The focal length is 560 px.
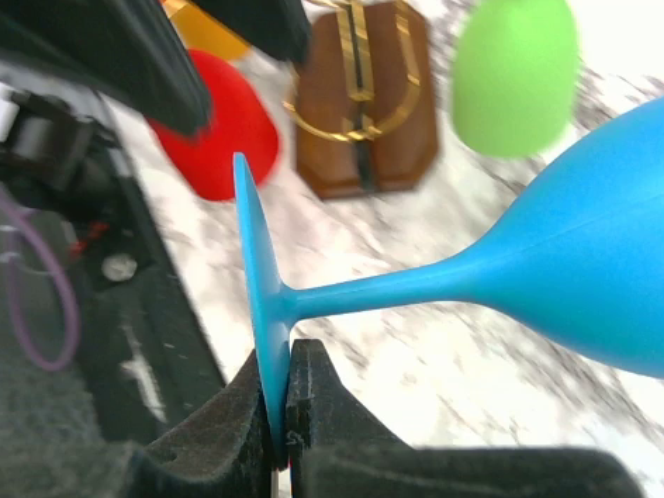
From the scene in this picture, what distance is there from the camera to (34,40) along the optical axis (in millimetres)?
138

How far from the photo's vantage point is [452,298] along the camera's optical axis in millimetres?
138

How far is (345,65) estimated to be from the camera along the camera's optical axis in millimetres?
550

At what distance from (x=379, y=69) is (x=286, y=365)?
0.473 m

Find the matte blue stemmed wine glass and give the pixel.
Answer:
(652, 262)

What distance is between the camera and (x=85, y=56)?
0.440ft

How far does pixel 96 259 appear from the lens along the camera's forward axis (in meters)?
0.552

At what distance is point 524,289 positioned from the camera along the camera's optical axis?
131 millimetres

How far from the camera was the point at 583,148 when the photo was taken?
0.135 meters

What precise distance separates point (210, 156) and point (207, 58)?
6.3 centimetres

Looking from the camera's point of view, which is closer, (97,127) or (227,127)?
(227,127)

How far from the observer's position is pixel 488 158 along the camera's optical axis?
0.504m

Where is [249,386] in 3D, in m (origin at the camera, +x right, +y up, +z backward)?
(-0.016, -0.026, -0.104)

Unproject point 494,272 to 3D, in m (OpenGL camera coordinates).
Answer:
(0.039, -0.006, -0.133)

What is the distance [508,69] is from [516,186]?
184 millimetres

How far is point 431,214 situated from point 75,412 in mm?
375

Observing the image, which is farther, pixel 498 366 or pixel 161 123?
pixel 498 366

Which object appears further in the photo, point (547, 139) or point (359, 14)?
point (359, 14)
